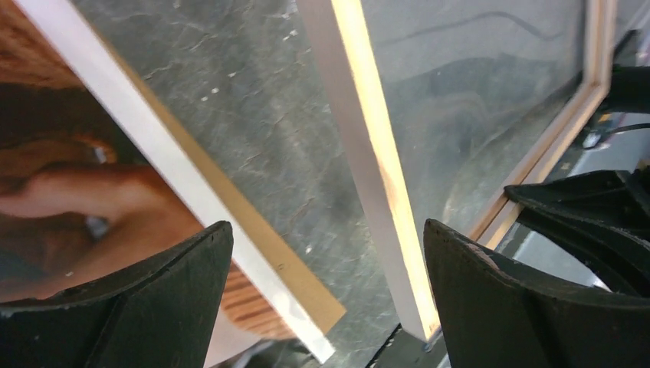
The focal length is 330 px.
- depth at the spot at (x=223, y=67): 18.6 centimetres
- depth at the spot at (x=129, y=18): 15.7 centimetres
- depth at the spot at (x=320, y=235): 25.8 centimetres
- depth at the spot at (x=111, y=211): 17.3 centimetres
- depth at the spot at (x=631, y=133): 58.7 centimetres
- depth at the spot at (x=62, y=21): 14.1 centimetres
